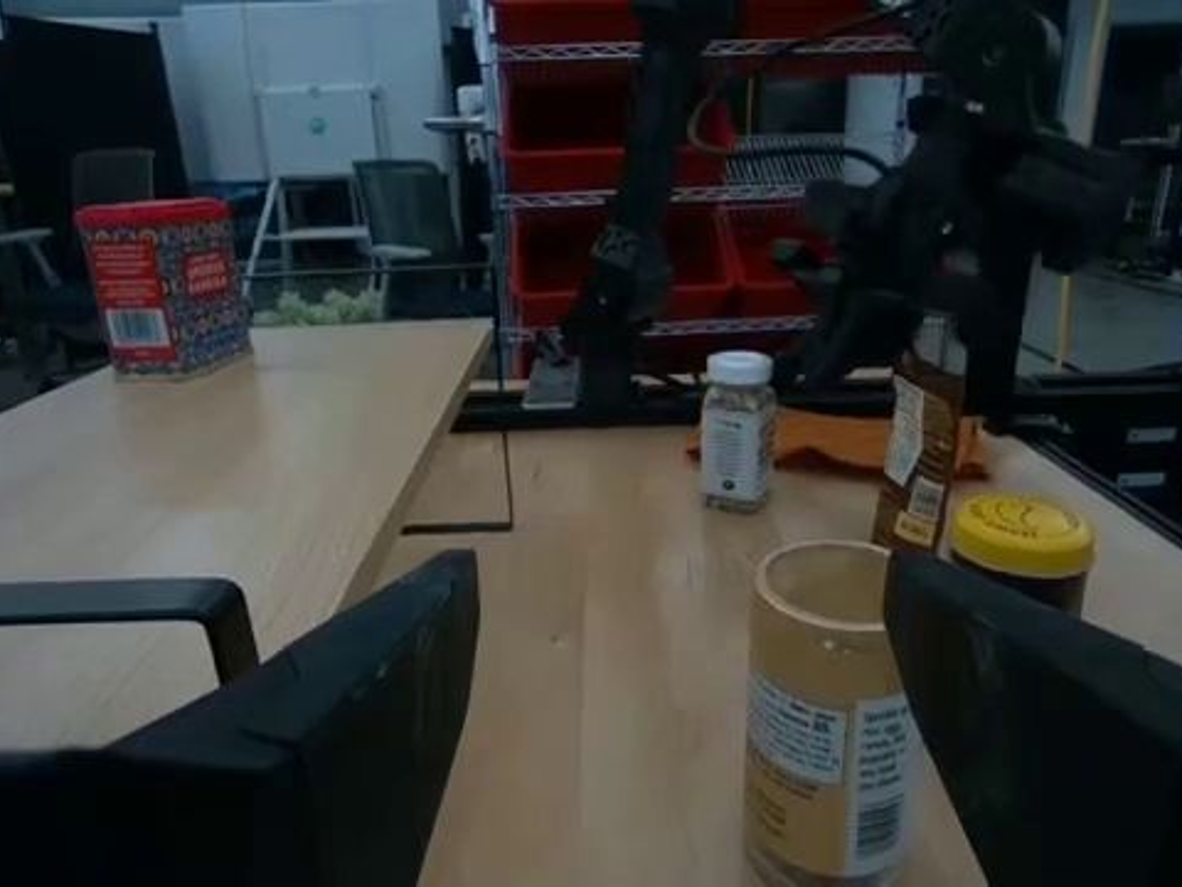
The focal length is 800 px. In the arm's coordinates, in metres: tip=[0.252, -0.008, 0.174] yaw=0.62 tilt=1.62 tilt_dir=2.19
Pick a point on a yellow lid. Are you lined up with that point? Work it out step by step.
Yellow lid: at (1020, 538)
Going straight down, the gripper lands: below the image
Error right in the image ~ 0.138 m
Error up in the image ~ 0.171 m
Image right, in the arm's axes = (cos(yaw), sin(yaw)) = (cos(0.62), sin(0.62)) = (0.814, 0.581)
Image up, in the arm's axes = (-sin(yaw), cos(yaw)) = (-0.581, 0.814)
Move = error right * image right + error up * image up = 0.138 * (0.814, 0.581) + 0.171 * (-0.581, 0.814) = (0.013, 0.219) m
Target = tip + move = (0.252, -0.008) + (0.013, 0.219) = (0.265, 0.211) m
Length of the move = sqrt(0.013**2 + 0.219**2) = 0.219 m
Lined up (within 0.02 m)? 0.219 >= 0.02, so no
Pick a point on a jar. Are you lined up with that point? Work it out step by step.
Jar: at (742, 402)
Going straight down, the gripper lands: below the image
Error right in the image ~ 0.076 m
Error up in the image ~ 0.436 m
Image right, in the arm's axes = (cos(yaw), sin(yaw)) = (cos(0.62), sin(0.62)) = (0.814, 0.581)
Image up, in the arm's axes = (-sin(yaw), cos(yaw)) = (-0.581, 0.814)
Move = error right * image right + error up * image up = 0.076 * (0.814, 0.581) + 0.436 * (-0.581, 0.814) = (-0.191, 0.399) m
Target = tip + move = (0.252, -0.008) + (-0.191, 0.399) = (0.061, 0.391) m
Length of the move = sqrt((-0.191)**2 + 0.399**2) = 0.442 m
Lined up (within 0.02 m)? 0.442 >= 0.02, so no
